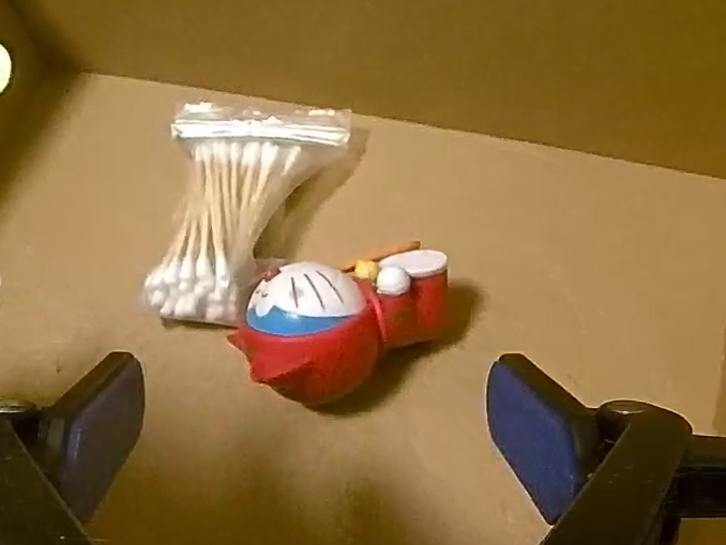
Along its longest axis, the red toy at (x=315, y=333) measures 6.9 centimetres.
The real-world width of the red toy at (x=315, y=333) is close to 3.9 centimetres.
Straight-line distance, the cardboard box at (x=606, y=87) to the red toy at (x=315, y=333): 13.6 centimetres.
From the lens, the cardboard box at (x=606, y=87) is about 27.4 centimetres away.
